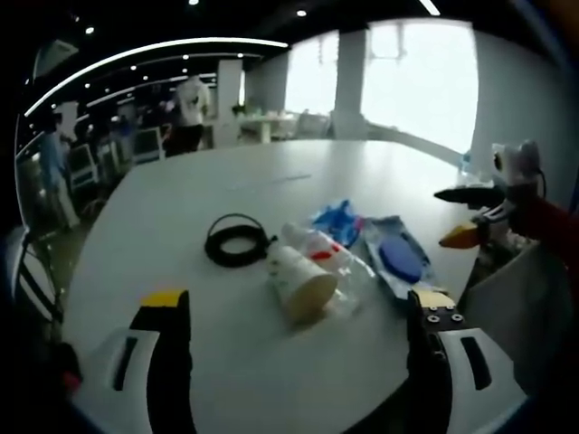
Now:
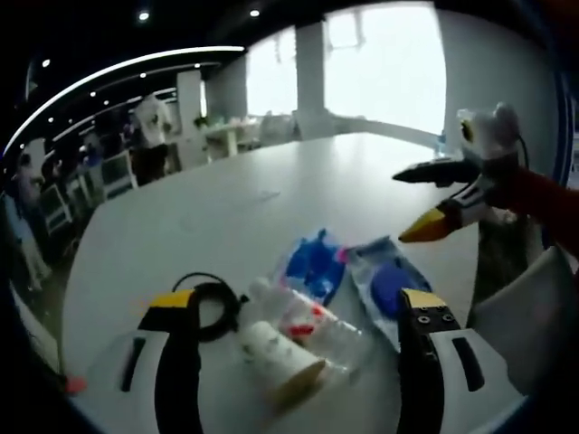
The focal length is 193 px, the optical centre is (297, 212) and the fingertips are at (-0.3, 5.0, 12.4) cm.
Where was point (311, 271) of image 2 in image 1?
[332, 228]
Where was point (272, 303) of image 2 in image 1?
[299, 238]
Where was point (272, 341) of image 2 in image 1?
[296, 258]
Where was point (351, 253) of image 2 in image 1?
[366, 222]
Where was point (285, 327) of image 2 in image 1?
[307, 253]
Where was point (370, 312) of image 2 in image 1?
[376, 264]
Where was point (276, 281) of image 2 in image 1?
[304, 226]
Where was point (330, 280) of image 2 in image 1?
[347, 237]
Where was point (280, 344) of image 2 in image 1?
[302, 260]
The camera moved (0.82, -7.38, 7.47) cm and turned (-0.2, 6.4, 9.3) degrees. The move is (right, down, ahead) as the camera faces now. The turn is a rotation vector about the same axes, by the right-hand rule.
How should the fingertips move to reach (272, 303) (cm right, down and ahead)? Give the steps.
Match in image 1: (299, 238)
Lens distortion: too large to triangulate
Estimated depth ~ 22.4 cm
Right of the camera ~ -3.1 cm
Down from the camera ~ 11.6 cm
Offset = (right, down, depth) - fingertips = (-3.1, 11.6, 22.4) - (-0.3, 5.0, 12.4) = (-2.8, 6.6, 10.0) cm
Between the fingers? no
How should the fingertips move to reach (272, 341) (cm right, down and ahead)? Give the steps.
Match in image 1: (296, 258)
Lens distortion: too large to triangulate
Estimated depth ~ 16.0 cm
Right of the camera ~ -2.5 cm
Down from the camera ~ 12.9 cm
Offset = (right, down, depth) - fingertips = (-2.5, 12.9, 16.0) - (-0.3, 5.0, 12.4) = (-2.2, 7.9, 3.6) cm
Between the fingers? no
